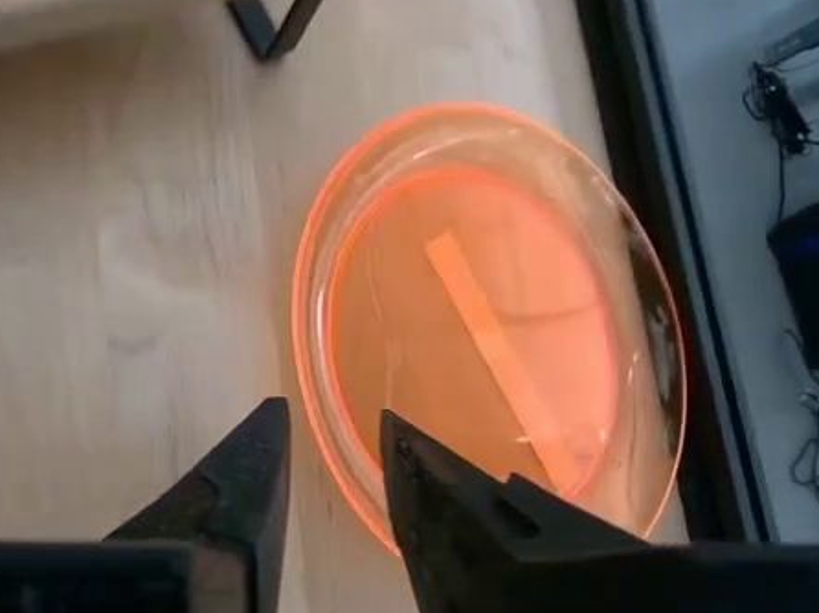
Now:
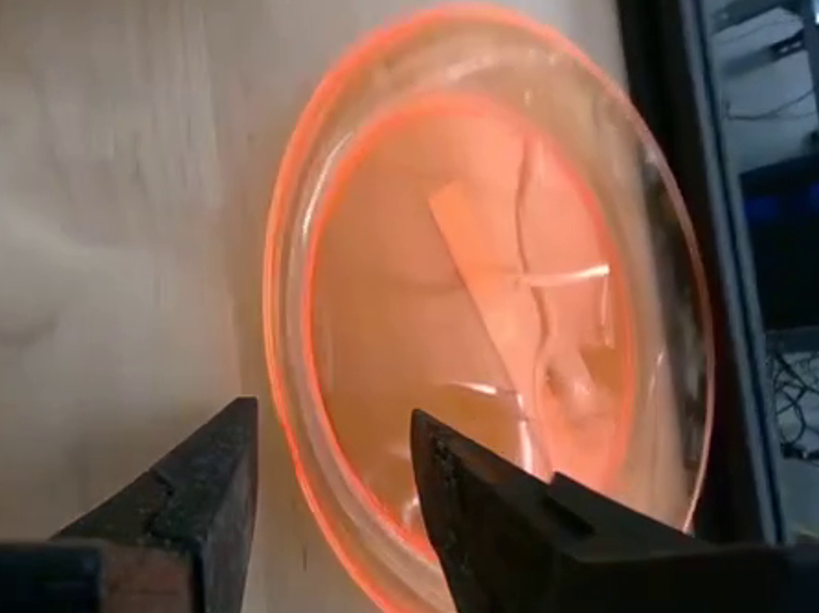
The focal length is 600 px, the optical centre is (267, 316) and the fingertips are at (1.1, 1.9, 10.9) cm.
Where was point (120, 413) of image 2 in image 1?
[195, 405]
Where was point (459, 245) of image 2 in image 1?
[446, 281]
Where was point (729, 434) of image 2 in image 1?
[703, 422]
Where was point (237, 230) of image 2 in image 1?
[275, 275]
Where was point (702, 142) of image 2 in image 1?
[667, 194]
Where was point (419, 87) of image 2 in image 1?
[411, 165]
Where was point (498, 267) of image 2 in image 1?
[479, 297]
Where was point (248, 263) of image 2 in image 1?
[284, 298]
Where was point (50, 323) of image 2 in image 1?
[152, 340]
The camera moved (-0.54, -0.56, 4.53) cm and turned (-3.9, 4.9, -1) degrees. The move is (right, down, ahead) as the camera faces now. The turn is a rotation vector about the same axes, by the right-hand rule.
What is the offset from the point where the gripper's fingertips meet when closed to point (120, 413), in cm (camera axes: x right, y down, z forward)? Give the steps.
Match in image 1: (195, 405)
Lens distortion: small
Corrected for the turn = (195, 405) rotated by (3.9, -4.9, 1) degrees = (142, 363)
Disparity in y = 363 - 413 = -50 px
Pixels from centre = 363 - 316 = 47 px
Depth = (focal length × move down - pixels from centre × move ahead) / disparity = (600 × (-0.56) - 47 × 4.53) / (-50) = (-336 - 212.91) / (-50) = -548.91 / (-50) = 11.0 cm
Right of the camera = (x - centre x) × depth / focal length = (120 - 267) × 11.0 / 600 = -2.7 cm
Down from the camera = (y - centre y) × depth / focal length = (413 - 316) × 11.0 / 600 = 1.8 cm
From the fingertips = (right, down, depth) - fingertips = (-2.7, 1.8, 11.0) - (1.1, 1.9, 10.9) = (-3.8, -0.1, 0.1) cm
Between the fingers? maybe
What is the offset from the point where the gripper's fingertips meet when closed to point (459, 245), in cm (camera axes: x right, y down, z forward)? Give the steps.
Match in image 1: (446, 281)
Lens distortion: small
Corrected for the turn = (446, 281) rotated by (3.9, -4.9, 1) degrees = (393, 244)
Disparity in x = 393 - 459 = -66 px
Pixels from centre = 393 - 267 = 126 px
Depth = (focal length × move right - pixels from centre × move ahead) / disparity = (600 × (-0.54) - 126 × 4.53) / (-66) = (-324 - 570.78) / (-66) = -894.78 / (-66) = 13.6 cm
Right of the camera = (x - centre x) × depth / focal length = (459 - 267) × 13.6 / 600 = 4.4 cm
Down from the camera = (y - centre y) × depth / focal length = (245 - 316) × 13.6 / 600 = -1.6 cm
From the fingertips = (right, down, depth) - fingertips = (4.4, -1.6, 13.6) - (1.1, 1.9, 10.9) = (3.3, -3.5, 2.7) cm
Between the fingers? no
